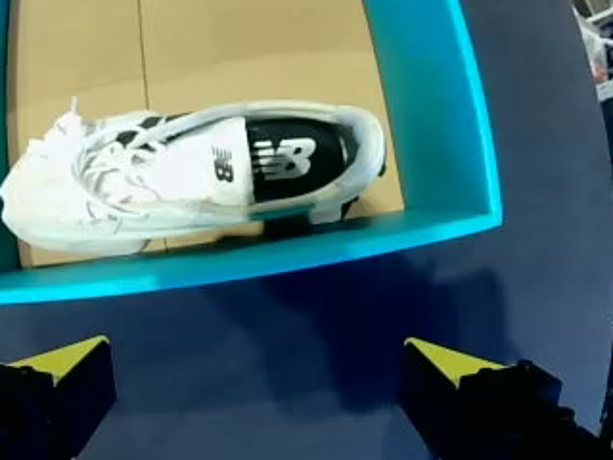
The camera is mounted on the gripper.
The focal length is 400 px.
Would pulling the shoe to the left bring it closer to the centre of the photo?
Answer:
no
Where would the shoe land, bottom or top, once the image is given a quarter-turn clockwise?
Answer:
top
